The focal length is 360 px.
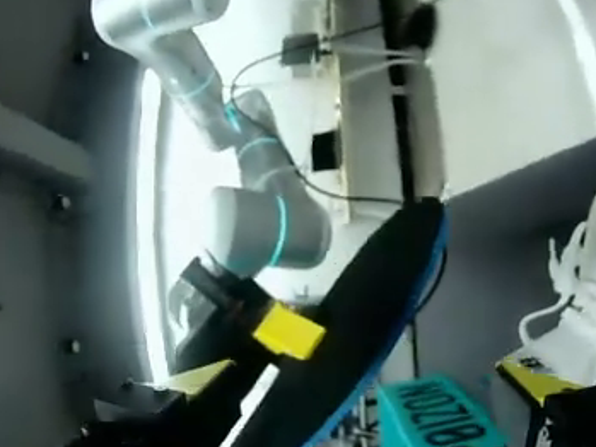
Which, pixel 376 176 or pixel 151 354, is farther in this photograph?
pixel 376 176

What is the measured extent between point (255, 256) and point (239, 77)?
10.766 ft

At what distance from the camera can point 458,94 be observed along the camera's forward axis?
2133mm

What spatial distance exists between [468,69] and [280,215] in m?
2.024

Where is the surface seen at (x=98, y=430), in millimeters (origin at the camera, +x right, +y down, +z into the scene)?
(-48, 45, 63)

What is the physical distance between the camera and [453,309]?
662 mm

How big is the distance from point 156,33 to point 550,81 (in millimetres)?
1507

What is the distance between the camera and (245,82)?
3.365m

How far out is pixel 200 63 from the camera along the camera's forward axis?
0.545 meters

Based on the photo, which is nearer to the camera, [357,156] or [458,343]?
[458,343]

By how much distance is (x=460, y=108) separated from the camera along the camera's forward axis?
2144 mm

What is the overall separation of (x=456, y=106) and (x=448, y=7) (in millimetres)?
773

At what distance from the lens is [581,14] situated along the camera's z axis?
0.869 m

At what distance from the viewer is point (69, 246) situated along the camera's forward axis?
2.795 meters

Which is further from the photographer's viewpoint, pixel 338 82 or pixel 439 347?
pixel 338 82

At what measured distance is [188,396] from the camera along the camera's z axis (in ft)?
0.262

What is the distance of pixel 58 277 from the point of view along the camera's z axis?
2631 millimetres

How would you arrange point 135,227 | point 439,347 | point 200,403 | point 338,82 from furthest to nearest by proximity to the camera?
point 135,227
point 338,82
point 439,347
point 200,403

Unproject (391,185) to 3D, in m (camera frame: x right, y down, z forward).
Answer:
(0.869, -0.362, 3.271)

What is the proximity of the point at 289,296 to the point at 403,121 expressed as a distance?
197.6 centimetres

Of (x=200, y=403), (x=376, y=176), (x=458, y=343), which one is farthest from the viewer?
(x=376, y=176)

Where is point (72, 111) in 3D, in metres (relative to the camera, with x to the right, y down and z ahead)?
(-2.192, -1.040, 2.831)

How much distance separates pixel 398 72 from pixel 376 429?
3.440m
